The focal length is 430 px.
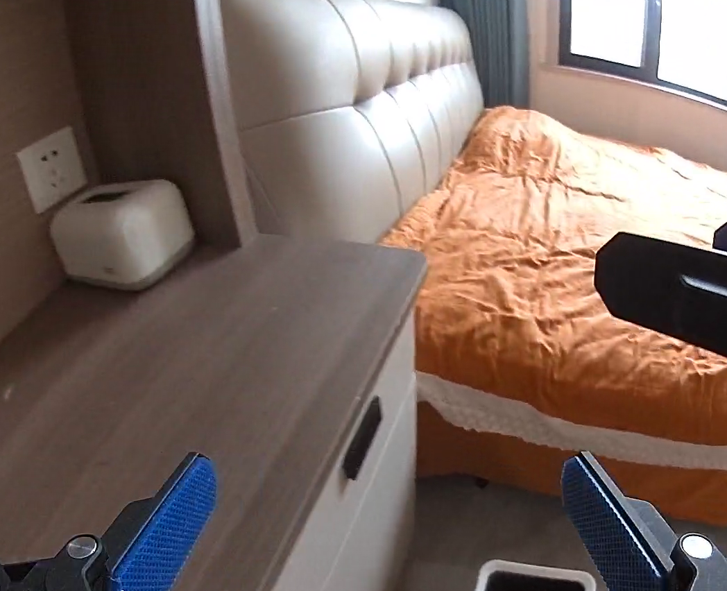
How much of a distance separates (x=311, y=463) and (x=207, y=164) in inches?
12.91

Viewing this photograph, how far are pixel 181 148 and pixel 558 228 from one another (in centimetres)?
91.7

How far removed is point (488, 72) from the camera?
1.931 metres

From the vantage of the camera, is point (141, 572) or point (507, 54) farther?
point (507, 54)

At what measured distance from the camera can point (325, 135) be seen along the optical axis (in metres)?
0.680

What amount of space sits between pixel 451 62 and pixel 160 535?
171.4cm

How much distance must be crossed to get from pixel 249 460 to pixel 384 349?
0.130 m

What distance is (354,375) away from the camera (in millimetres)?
295

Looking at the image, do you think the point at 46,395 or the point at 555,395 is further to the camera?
the point at 555,395

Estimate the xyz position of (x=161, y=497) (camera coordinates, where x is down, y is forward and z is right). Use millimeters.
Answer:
(45, 82, -47)

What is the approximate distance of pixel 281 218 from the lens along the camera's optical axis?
0.682 metres

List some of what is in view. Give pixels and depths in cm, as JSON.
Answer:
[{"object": "wooden-topped nightstand", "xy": [176, 392], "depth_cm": 29.3}, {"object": "white tissue box", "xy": [123, 234], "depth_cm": 37.5}]

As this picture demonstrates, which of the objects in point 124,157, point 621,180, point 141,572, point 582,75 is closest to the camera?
point 141,572

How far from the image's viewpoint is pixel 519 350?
2.262 ft

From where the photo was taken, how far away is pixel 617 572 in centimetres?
6.5

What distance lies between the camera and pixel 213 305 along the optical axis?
1.252 feet

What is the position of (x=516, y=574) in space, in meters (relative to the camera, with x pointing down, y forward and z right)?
(0.461, 0.569, 0.254)

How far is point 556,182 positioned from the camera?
1.270 meters
